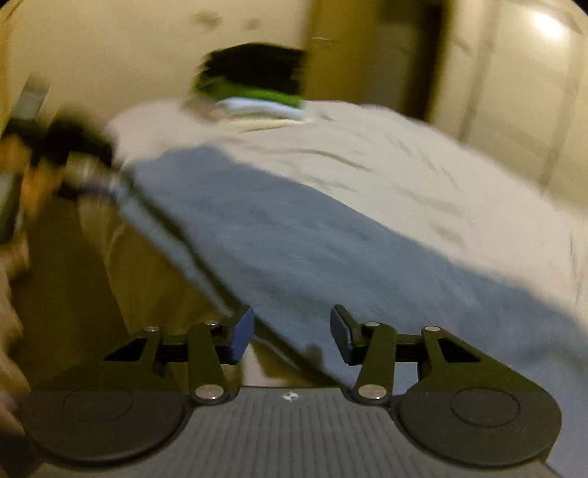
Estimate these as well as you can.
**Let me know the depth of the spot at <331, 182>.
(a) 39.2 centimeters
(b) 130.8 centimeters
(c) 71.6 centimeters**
(a) 39.2 centimeters

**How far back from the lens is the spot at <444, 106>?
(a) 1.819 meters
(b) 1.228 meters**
(a) 1.819 meters

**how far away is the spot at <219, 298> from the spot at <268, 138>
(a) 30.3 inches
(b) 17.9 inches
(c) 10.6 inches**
(b) 17.9 inches

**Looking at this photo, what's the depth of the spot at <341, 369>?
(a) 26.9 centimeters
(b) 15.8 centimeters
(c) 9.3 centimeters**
(b) 15.8 centimeters

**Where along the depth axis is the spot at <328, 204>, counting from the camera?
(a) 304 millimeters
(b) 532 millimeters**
(a) 304 millimeters

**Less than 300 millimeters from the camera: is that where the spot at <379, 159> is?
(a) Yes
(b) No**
(b) No

